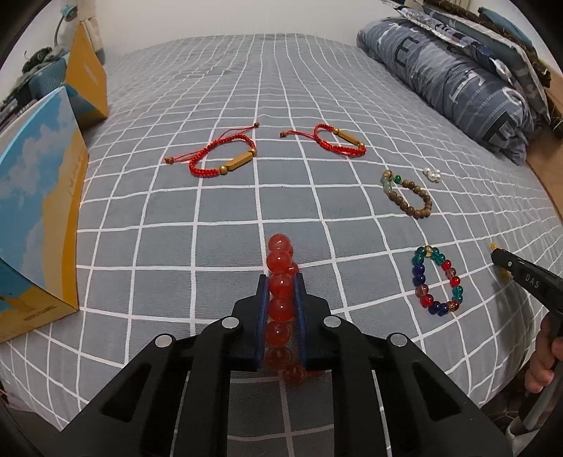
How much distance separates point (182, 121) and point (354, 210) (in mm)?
257

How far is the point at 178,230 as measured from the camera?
152 mm

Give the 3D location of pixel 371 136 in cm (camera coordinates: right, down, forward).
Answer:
(13.0, -13.4, 26.6)

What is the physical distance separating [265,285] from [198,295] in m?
0.049

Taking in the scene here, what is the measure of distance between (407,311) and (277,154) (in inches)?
7.31

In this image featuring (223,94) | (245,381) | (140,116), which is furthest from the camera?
(223,94)

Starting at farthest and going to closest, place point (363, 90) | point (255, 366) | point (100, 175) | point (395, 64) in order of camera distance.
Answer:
point (395, 64) > point (363, 90) > point (100, 175) > point (255, 366)

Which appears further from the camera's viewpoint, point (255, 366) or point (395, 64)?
point (395, 64)

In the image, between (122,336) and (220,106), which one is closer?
(122,336)

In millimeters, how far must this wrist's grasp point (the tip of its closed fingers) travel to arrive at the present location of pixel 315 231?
55

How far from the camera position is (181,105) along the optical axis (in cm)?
29.5

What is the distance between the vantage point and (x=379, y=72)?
25.41 inches

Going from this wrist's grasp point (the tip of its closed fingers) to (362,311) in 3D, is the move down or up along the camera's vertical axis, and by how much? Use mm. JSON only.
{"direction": "down", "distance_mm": 20}

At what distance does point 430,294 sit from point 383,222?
7.6 centimetres

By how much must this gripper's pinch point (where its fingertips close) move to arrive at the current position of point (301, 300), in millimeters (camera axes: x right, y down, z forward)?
(9, -4, -39)

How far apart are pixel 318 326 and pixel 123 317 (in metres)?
0.130

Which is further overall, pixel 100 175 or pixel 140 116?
pixel 140 116

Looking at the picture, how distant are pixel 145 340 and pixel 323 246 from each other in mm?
141

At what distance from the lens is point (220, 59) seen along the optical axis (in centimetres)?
55.6

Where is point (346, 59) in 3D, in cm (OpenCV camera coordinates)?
(27.3, -70.0, 65.0)

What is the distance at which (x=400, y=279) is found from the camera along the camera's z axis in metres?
0.146

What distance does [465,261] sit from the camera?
0.525 feet

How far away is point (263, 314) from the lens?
0.084m

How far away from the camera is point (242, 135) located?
21.6cm

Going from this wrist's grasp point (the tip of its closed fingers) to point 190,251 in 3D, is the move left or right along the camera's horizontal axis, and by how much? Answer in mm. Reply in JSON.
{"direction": "left", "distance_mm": 64}

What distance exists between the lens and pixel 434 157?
266 millimetres

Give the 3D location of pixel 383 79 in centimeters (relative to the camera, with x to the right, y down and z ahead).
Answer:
(38.6, -56.8, 59.6)
